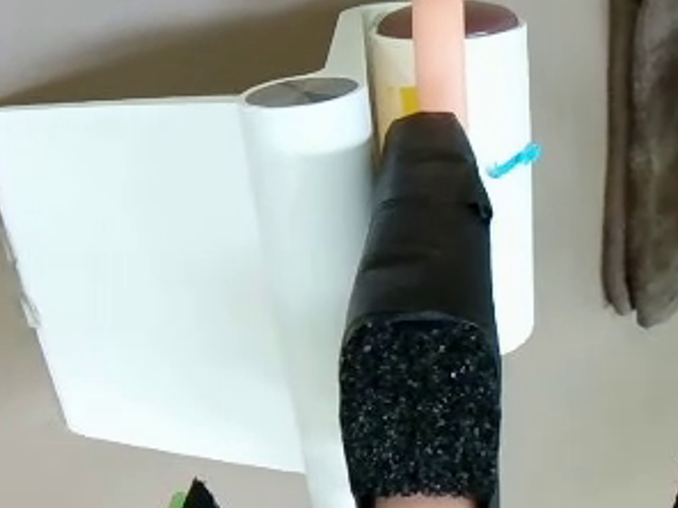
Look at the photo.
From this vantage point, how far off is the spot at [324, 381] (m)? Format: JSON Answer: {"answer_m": 0.179}
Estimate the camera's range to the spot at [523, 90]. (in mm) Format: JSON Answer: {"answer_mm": 228}
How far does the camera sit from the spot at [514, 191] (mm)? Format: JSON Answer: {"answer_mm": 236}
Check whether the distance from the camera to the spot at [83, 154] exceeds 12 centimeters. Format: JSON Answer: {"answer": true}
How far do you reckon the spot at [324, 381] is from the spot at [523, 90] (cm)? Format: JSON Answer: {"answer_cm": 10.5}
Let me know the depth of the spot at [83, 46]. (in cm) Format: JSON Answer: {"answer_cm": 21.6}
